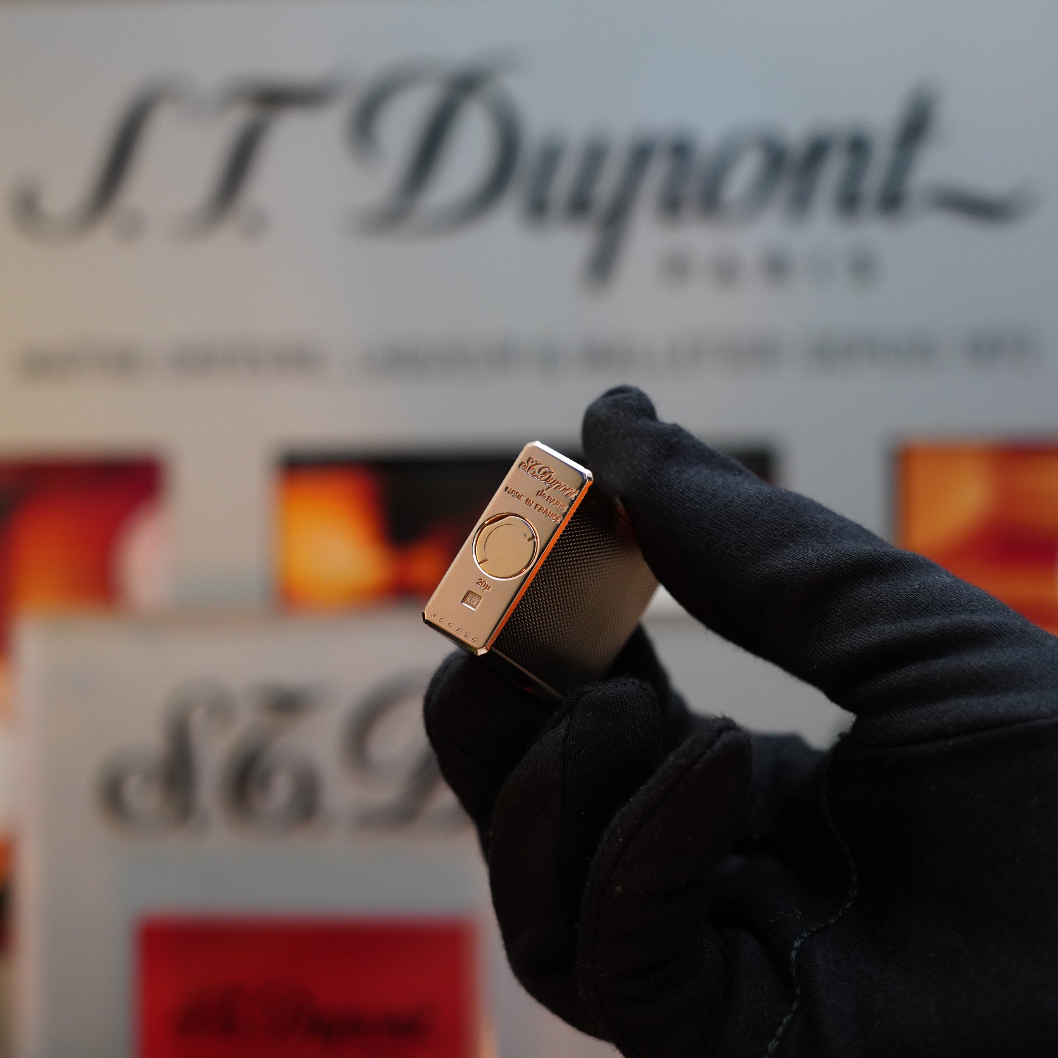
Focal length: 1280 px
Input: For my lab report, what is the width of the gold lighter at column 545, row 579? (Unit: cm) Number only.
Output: 3.4
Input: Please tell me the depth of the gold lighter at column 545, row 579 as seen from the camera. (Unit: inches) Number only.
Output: 8.7
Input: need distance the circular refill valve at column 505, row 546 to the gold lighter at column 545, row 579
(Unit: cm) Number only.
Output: 1.0
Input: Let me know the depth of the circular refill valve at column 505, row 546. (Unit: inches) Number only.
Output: 8.5
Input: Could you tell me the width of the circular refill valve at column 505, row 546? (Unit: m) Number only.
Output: 0.011
